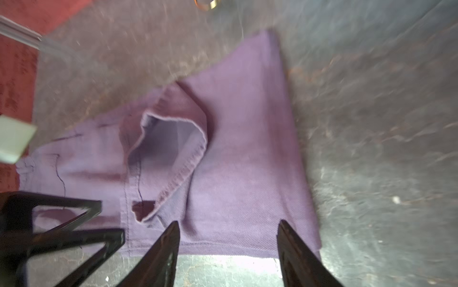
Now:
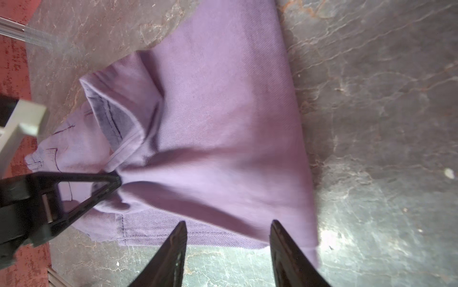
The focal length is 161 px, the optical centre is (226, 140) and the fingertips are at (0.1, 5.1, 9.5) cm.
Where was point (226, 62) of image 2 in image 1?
[245, 104]
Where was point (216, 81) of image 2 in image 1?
[235, 116]
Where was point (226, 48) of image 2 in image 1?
[246, 94]
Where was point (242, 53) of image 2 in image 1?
[260, 101]
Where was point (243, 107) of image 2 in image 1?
[260, 140]
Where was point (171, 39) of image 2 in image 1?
[198, 77]
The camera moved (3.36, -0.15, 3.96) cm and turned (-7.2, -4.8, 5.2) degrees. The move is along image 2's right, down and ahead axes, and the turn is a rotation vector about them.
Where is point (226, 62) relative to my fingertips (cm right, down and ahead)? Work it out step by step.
Same point in image 1: (245, 104)
Lens distortion: small
Without the rotation = (245, 104) rotated by (7.2, 4.8, -5.2) degrees = (255, 79)
Disparity in x = 255 − 226 = 29 px
Pixels from centre = 255 − 226 = 29 px
Depth = (focal length × move right − pixels from centre × move ahead) / disparity = (161 × 3.36 − 29 × 3.96) / 29 = (540.96 − 114.84) / 29 = 426.12 / 29 = 14.7 cm
Right of the camera ≈ 0.0 cm
Down from the camera ≈ -6.7 cm
Offset = (right, down, depth) − fingertips = (0.0, -6.7, 14.7) − (0.1, 5.1, 9.5) = (-0.1, -11.8, 5.2) cm
Between the fingers? no
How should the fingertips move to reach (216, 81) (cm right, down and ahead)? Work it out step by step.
Same point in image 1: (235, 116)
Lens distortion: small
Without the rotation = (235, 116) rotated by (7.2, 4.8, -5.2) degrees = (246, 93)
Disparity in x = 246 − 216 = 30 px
Pixels from centre = 246 − 226 = 20 px
Depth = (focal length × move right − pixels from centre × move ahead) / disparity = (161 × 3.36 − 20 × 3.96) / 30 = (540.96 − 79.2) / 30 = 461.76 / 30 = 15.4 cm
Right of the camera ≈ -0.9 cm
Down from the camera ≈ -5.3 cm
Offset = (right, down, depth) − fingertips = (-0.9, -5.3, 15.4) − (0.1, 5.1, 9.5) = (-1.0, -10.4, 5.9) cm
Between the fingers? no
